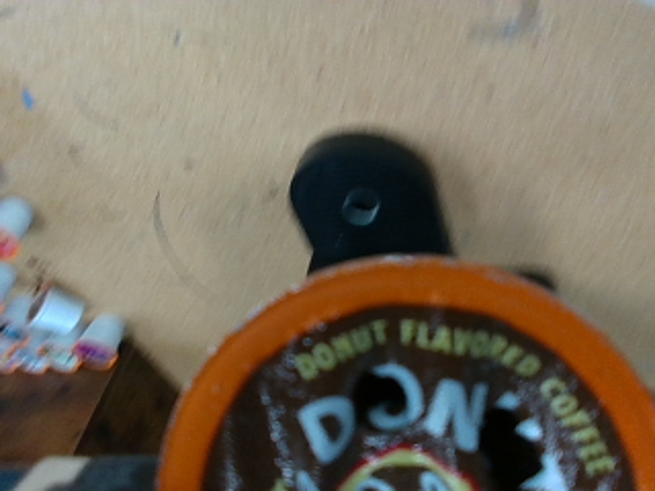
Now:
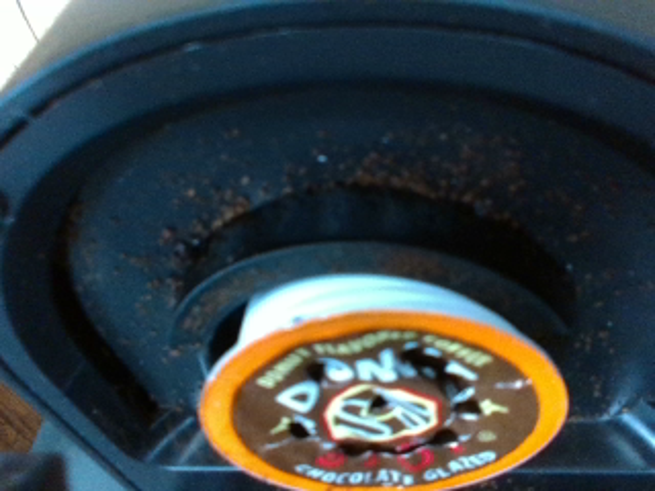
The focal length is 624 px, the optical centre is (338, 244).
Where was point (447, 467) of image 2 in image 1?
out of view
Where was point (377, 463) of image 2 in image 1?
out of view
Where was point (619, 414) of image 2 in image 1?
out of view
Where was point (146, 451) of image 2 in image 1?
out of view
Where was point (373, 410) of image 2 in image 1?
out of view
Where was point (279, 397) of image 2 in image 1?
out of view
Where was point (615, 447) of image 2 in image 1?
out of view
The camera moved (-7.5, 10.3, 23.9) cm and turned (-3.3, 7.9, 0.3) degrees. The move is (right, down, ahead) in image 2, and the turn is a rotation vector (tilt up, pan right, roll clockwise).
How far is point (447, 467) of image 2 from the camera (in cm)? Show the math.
In image 1: out of view, so can't triangulate
Depth by eye ≈ 9.7 cm
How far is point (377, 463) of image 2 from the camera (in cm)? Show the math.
In image 1: out of view, so can't triangulate
Depth by eye ≈ 9.7 cm
